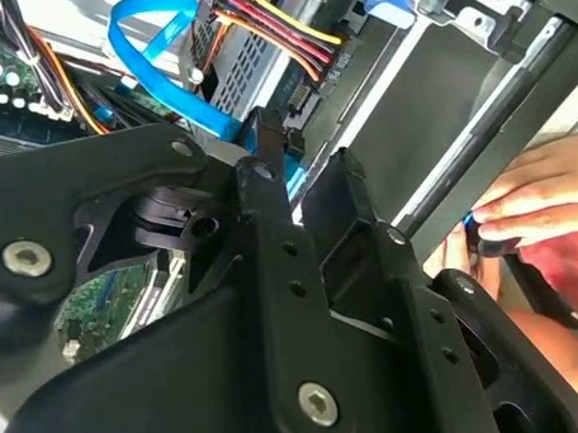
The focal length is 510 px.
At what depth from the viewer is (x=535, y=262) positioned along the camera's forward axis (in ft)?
2.586

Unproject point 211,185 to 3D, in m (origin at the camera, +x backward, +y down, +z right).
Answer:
(-0.112, -0.007, -0.017)

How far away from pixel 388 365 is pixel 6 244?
6.2cm

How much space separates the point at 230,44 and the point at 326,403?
0.201 metres

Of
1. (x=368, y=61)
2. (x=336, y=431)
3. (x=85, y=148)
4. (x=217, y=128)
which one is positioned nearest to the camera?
(x=336, y=431)

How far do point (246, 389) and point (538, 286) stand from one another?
3.376 feet

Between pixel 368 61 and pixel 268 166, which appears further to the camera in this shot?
pixel 368 61

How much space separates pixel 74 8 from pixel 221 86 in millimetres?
124

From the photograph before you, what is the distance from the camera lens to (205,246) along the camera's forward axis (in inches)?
4.33

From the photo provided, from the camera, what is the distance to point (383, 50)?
0.608 ft

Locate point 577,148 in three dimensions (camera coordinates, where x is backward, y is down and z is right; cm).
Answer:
(-45.0, -6.0, 25.4)

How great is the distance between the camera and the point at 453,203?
8.67 inches

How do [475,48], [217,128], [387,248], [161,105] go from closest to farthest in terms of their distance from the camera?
[387,248] → [217,128] → [475,48] → [161,105]

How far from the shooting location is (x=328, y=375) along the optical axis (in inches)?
2.72

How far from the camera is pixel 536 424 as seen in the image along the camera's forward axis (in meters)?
0.093

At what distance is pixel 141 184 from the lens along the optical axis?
0.307 ft

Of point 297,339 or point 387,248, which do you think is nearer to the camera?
point 297,339

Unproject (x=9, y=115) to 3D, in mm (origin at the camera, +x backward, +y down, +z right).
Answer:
(-287, -60, -166)

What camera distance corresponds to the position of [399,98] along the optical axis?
0.270m

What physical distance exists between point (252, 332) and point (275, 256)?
16mm

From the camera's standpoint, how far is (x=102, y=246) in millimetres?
98

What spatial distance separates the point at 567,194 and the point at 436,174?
0.271 metres
